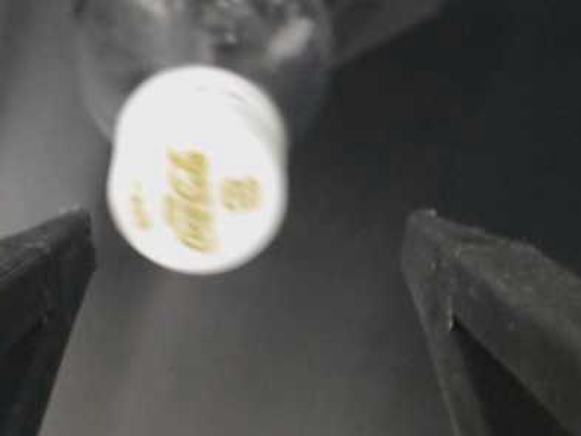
Which is the more faraway one, the spot at pixel (382, 271) or the cap at pixel (200, 191)? Reply in plain English.
Answer:
Between the spot at pixel (382, 271) and the cap at pixel (200, 191), the more distant from the lens is the spot at pixel (382, 271).
Work out how far the spot at pixel (445, 16) is from the camera's viewpoint. Report lengths in cm. Reply in plain English.
Answer:
The distance between the lens and the spot at pixel (445, 16) is 35.8 cm.
What depth would a depth sensor at the camera report for the spot at pixel (240, 343) (cm)? Reply in plain English.
Answer:
Seen from the camera, the spot at pixel (240, 343) lies at a depth of 40.9 cm.
